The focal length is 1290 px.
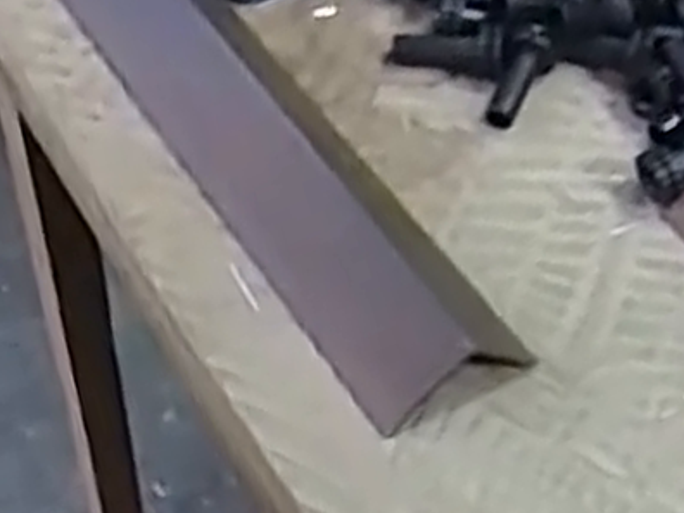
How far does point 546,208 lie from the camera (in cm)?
40.7

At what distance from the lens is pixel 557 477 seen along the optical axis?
0.342 metres

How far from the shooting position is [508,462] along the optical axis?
0.345m

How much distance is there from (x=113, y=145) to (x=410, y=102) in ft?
0.328

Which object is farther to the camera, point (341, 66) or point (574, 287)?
point (341, 66)

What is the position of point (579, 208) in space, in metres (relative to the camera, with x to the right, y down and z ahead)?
(0.075, -0.015, 0.408)

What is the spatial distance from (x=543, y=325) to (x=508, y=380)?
24 mm

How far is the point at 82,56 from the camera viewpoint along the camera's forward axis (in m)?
0.437

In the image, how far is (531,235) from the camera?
0.398 metres

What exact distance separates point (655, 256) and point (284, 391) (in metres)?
0.126

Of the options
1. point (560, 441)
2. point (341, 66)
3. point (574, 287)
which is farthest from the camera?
point (341, 66)

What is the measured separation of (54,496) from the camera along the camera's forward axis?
1265 millimetres

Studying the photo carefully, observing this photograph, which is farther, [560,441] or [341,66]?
[341,66]

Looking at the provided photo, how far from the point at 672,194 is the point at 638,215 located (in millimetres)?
12

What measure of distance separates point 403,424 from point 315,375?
0.029 meters

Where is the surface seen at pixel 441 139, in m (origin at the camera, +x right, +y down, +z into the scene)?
(0.033, -0.039, 0.423)

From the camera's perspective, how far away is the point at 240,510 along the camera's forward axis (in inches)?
48.91

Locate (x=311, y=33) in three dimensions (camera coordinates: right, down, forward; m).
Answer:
(-0.011, -0.079, 0.454)

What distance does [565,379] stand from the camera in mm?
363

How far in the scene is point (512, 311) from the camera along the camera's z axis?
378 millimetres

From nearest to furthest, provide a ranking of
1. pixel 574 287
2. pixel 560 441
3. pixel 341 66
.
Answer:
pixel 560 441 < pixel 574 287 < pixel 341 66

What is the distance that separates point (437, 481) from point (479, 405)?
1.11 inches
